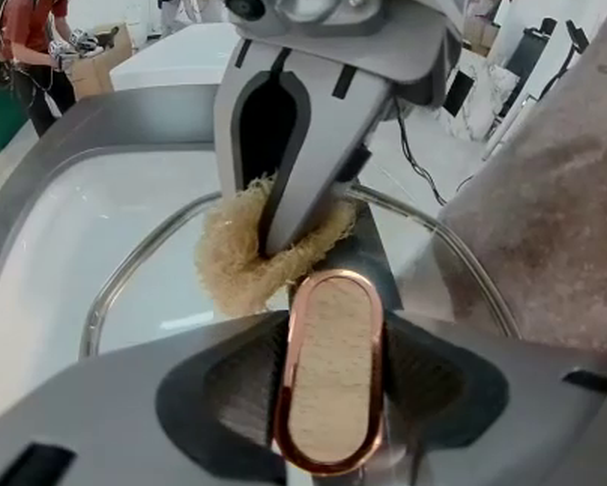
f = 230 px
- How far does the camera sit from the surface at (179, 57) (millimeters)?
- roughly 908 mm
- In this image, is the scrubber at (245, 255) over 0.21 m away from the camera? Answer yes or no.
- no
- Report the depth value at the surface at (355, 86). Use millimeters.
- roughly 67 mm
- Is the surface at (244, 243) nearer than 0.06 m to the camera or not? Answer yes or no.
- no
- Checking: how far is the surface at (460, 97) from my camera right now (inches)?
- roughly 67.1 in
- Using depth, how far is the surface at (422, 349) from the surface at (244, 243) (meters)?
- roughly 0.084 m
